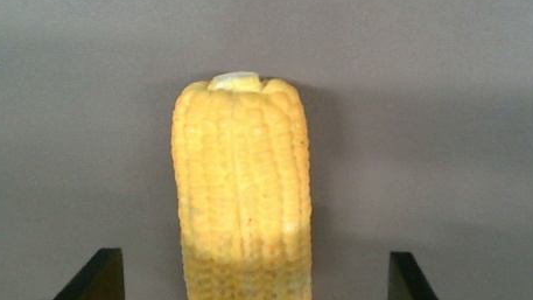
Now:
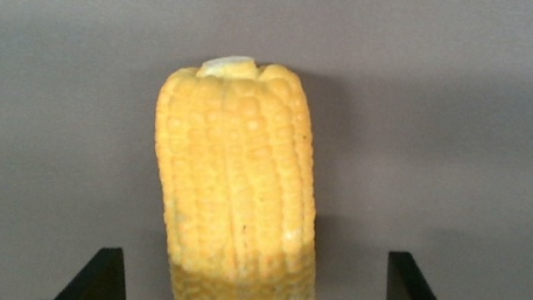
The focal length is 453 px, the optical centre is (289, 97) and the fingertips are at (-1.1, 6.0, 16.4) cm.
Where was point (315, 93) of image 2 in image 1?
[311, 104]
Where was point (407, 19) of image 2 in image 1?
[392, 38]
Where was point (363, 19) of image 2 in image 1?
[354, 38]
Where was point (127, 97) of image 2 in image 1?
[144, 107]
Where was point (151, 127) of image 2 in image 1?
[166, 134]
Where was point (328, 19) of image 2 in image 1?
[323, 38]
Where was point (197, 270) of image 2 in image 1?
[209, 258]
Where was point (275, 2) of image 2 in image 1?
[276, 24]
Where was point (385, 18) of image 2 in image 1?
[373, 37]
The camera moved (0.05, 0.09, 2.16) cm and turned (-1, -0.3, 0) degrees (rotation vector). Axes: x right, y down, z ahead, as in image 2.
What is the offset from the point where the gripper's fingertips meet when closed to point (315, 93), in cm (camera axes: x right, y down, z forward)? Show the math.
In image 1: (311, 104)
Lens distortion: small
Without the rotation = (311, 104) rotated by (1, 0.3, 0) degrees = (313, 96)
Disparity in y = 96 - 93 = 3 px, too small to triangulate
Estimated depth ~ 17.1 cm
Right of the camera = (x - centre x) * depth / focal length = (315 - 289) * 17.1 / 453 = 1.0 cm
Down from the camera = (y - centre y) * depth / focal length = (93 - 97) * 17.1 / 453 = -0.2 cm
From the fingertips = (right, down, depth) - fingertips = (1.0, -0.2, 17.1) - (-1.1, 6.0, 16.4) = (2.1, -6.2, 0.7) cm
Would closing now pinch that exact spot? no
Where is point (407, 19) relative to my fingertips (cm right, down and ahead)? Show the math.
In image 1: (392, 38)
Lens distortion: small
Without the rotation = (392, 38) rotated by (1, 0.3, 0) degrees = (395, 30)
Disparity in x = 395 - 407 = -12 px
Pixels from centre = 395 - 289 = 106 px
Depth = (focal length * move right - pixels from centre * move ahead) / disparity = (453 * 0.05 - 106 * 2.16) / (-12) = (22.65 - 228.96) / (-12) = -206.31 / (-12) = 17.2 cm
Right of the camera = (x - centre x) * depth / focal length = (407 - 289) * 17.2 / 453 = 4.5 cm
Down from the camera = (y - centre y) * depth / focal length = (19 - 97) * 17.2 / 453 = -3.0 cm
From the fingertips = (right, down, depth) - fingertips = (4.5, -3.0, 17.2) - (-1.1, 6.0, 16.4) = (5.6, -9.0, 0.8) cm
Would closing now pinch that exact spot? no
